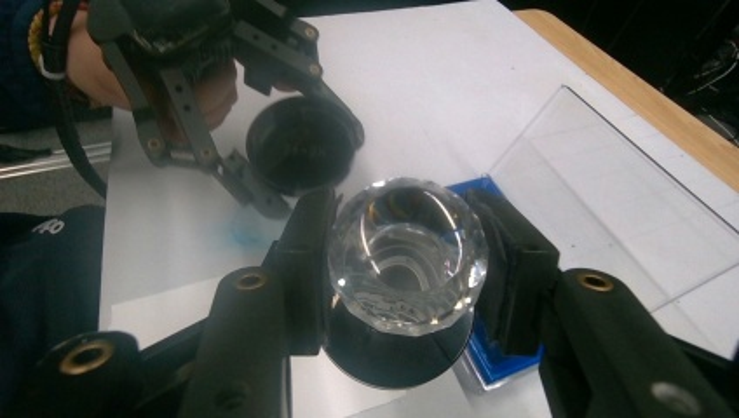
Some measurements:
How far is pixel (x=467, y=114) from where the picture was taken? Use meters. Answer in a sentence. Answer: Pixel (x=467, y=114) appears at a camera distance of 0.371 meters.
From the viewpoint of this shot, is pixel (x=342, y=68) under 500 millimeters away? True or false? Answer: true
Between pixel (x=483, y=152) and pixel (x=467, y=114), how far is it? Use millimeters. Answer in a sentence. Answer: In the real scene, pixel (x=467, y=114) and pixel (x=483, y=152) are separated by 54 millimeters, point to point.
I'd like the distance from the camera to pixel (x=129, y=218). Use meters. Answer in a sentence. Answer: Pixel (x=129, y=218) sits 0.266 meters from the camera.
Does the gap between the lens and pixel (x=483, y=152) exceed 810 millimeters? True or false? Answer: false
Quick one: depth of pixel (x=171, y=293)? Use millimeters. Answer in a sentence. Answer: In this image, the depth of pixel (x=171, y=293) is roughly 233 millimeters.
